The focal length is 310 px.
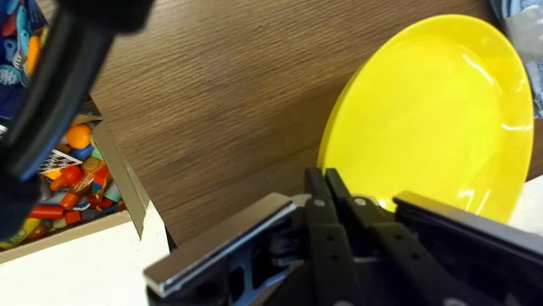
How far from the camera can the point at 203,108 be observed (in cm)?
25.9

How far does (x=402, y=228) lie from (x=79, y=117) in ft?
2.550

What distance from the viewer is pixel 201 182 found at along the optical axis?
279mm

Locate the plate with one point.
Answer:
(428,119)

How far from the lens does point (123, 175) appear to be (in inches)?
29.97

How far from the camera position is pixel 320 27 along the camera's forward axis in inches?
10.14

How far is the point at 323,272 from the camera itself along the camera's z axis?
8.1cm

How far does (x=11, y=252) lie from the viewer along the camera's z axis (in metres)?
0.743

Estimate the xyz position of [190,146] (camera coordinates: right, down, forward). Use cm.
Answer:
(-7.0, -0.6, 26.7)

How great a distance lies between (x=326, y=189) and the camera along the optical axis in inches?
5.67

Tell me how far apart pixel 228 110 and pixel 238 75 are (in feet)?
0.097

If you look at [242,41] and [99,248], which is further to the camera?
[99,248]

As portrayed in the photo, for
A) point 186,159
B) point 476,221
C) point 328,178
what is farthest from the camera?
point 186,159

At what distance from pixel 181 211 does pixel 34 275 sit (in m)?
0.840

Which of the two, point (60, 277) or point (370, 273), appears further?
point (60, 277)

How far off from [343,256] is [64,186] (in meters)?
0.912

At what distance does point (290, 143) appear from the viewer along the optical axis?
0.284 m

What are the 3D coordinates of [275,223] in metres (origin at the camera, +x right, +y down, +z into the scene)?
(0.001, 0.025, 0.113)
